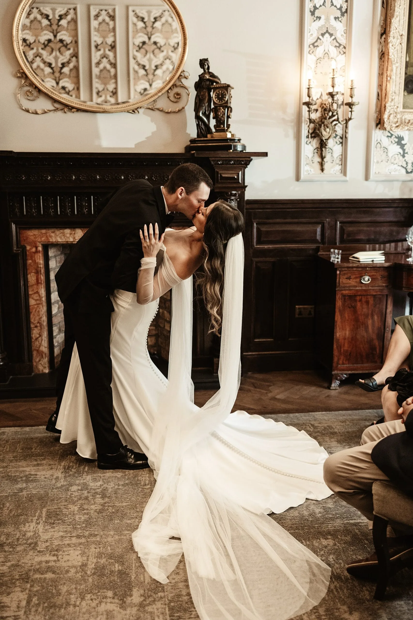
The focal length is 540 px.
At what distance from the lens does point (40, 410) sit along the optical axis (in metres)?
4.04

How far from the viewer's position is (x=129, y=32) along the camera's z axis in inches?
169

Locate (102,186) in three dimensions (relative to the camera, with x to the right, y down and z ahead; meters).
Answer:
(-0.83, -0.98, 4.28)

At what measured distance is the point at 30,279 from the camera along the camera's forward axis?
14.6 feet

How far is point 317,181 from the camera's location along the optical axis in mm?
4746

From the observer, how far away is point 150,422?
317cm

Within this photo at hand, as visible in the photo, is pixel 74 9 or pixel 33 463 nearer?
pixel 33 463

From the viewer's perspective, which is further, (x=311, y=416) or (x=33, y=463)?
(x=311, y=416)

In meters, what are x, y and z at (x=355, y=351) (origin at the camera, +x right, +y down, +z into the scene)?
(1.21, 0.33, 4.38)

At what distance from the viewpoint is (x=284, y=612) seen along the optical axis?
195 centimetres

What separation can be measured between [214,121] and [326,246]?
4.74 feet

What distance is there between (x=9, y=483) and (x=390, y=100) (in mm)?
4170

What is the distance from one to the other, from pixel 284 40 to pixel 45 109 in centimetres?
204

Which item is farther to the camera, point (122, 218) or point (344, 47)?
point (344, 47)

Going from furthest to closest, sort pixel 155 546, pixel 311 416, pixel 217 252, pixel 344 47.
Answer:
pixel 344 47, pixel 311 416, pixel 217 252, pixel 155 546

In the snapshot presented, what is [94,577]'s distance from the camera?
2.17 m

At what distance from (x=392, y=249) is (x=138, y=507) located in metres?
3.29

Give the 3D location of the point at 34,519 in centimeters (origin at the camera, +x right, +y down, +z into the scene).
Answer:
(-82, 100, 259)

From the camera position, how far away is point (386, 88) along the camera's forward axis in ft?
15.1

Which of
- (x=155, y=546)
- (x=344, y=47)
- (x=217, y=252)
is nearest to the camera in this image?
(x=155, y=546)

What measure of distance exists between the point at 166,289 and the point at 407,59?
10.4 ft

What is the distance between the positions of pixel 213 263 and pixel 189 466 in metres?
1.09

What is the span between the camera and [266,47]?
4.47 m
